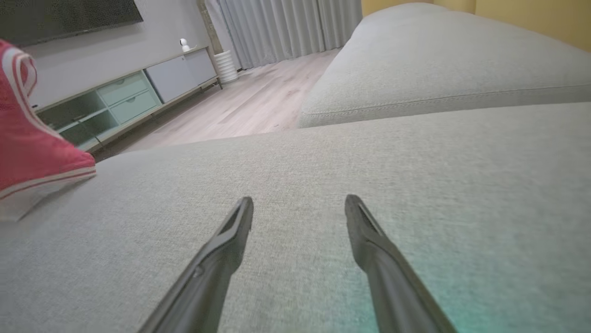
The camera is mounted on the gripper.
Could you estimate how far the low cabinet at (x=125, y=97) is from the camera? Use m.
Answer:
1.80 m
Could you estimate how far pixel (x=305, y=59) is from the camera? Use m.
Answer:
2.99 m
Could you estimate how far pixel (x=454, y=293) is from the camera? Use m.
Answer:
0.09 m
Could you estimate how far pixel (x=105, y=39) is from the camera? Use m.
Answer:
1.91 m
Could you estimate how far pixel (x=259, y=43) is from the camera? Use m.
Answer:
3.42 m
